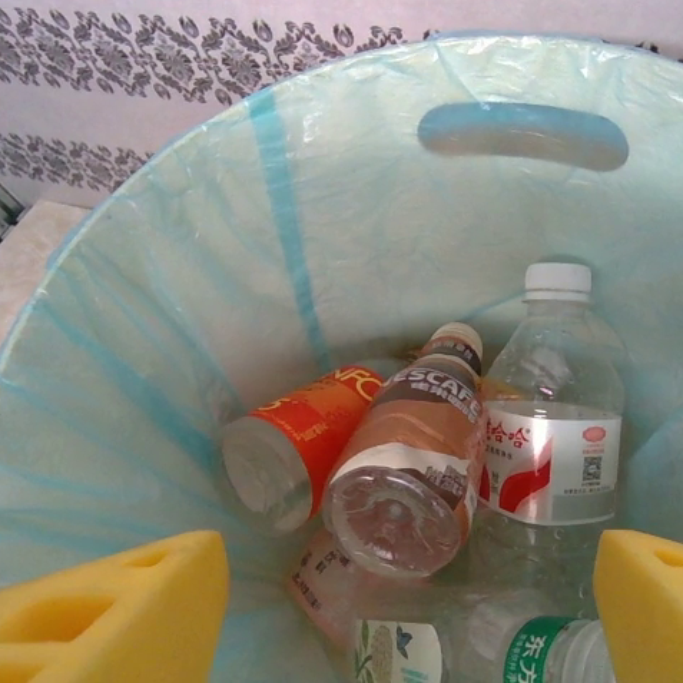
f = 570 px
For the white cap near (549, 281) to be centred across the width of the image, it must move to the left.
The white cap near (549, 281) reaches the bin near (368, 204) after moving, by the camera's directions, 9 cm to the left, 3 cm up and 2 cm back.
